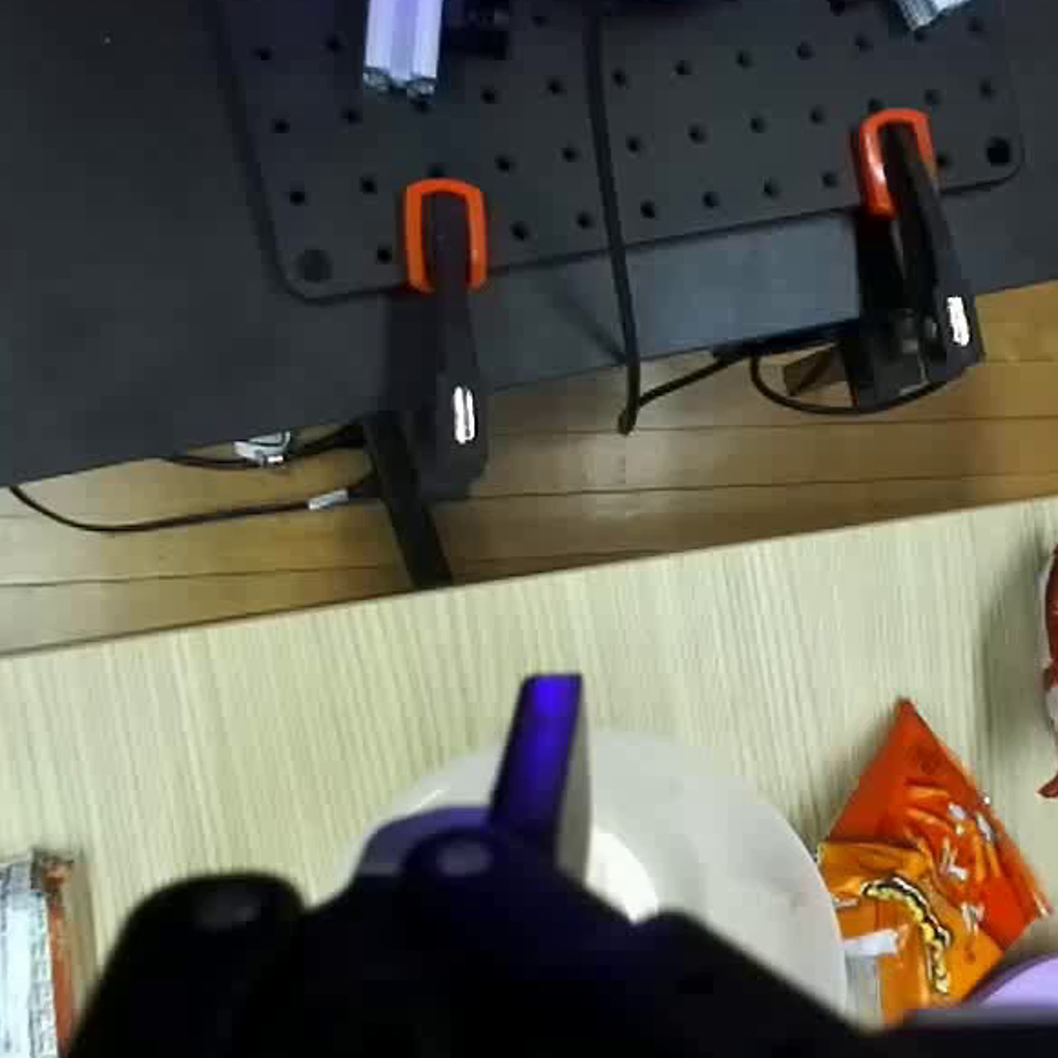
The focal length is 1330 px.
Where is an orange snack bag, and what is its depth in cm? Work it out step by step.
Position in the image: (940, 898)
Edge pixels: (854, 793), (976, 984)
Span in pixels = √((976 − 854)² + (984 − 793)²) = 227 px
Actual span ≈ 9.9 cm
Distance = focal length × actual span ÷ span in pixels = 1330 × 9.9 ÷ 227 = 58.0 cm
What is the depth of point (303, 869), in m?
0.520
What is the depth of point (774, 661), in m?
0.571
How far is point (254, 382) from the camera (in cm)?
48.8
